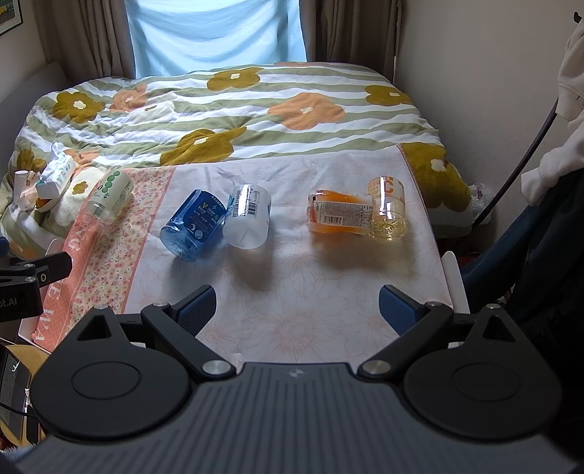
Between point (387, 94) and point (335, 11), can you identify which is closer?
point (387, 94)

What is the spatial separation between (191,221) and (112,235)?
0.188 meters

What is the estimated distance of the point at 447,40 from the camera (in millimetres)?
789

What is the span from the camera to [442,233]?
0.677 metres

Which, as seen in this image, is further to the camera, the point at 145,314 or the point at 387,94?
the point at 387,94

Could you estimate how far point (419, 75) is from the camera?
1.079 m

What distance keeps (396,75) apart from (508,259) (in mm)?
1357

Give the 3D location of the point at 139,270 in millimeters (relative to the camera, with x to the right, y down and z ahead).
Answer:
(-231, 65, 352)

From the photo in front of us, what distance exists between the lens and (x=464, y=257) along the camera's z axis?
28.23 inches

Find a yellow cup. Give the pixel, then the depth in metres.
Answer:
(387, 209), 0.347 metres

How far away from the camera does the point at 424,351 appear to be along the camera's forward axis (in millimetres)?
65

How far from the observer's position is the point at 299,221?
0.406 metres

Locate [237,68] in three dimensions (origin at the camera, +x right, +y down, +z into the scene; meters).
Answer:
(-0.298, -0.819, 1.214)

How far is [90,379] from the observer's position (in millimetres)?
42

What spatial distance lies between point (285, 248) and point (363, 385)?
328 mm

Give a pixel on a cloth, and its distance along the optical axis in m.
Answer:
(329, 292), 0.336 m

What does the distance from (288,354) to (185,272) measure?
0.585ft

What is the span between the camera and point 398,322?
0.109 meters

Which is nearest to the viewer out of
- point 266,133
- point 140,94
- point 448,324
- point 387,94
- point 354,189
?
point 448,324
